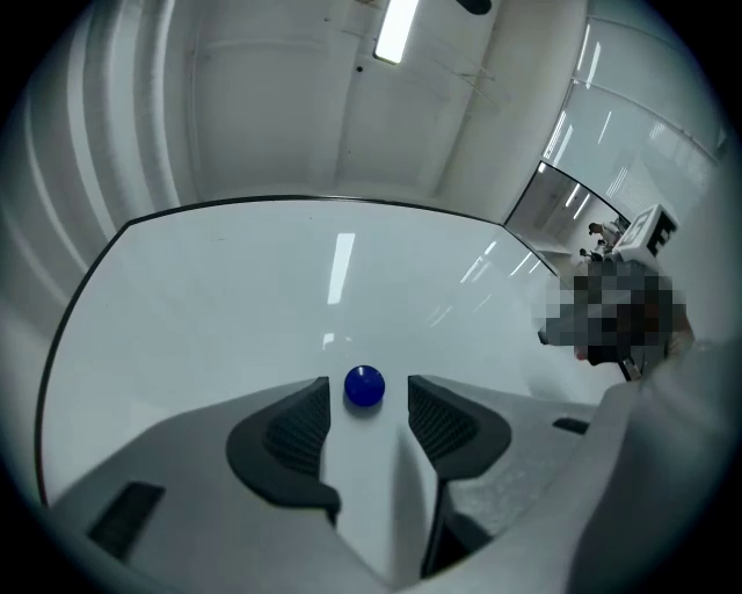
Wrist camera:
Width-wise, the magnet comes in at 2.7 cm.
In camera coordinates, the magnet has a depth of 11.3 cm.
